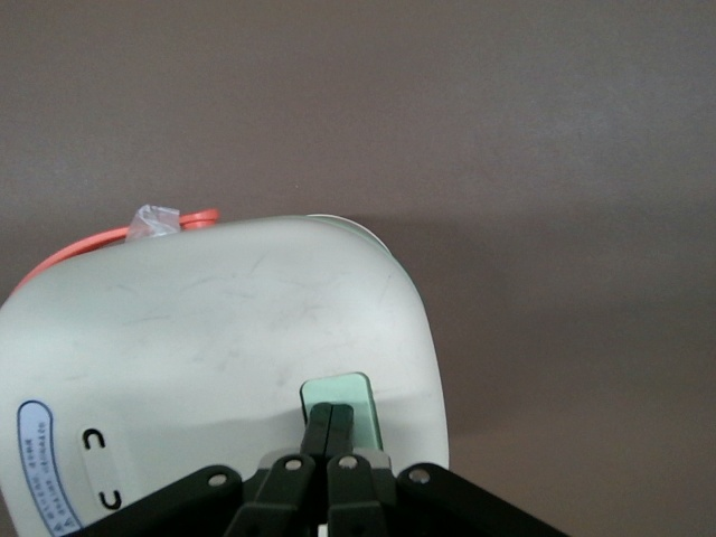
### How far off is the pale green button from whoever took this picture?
Roughly 0.152 m.

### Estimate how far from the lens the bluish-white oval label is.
Roughly 0.156 m.

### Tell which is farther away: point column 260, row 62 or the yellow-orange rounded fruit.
I don't see the yellow-orange rounded fruit anywhere in the frame.

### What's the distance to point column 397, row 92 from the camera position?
Roughly 0.311 m.

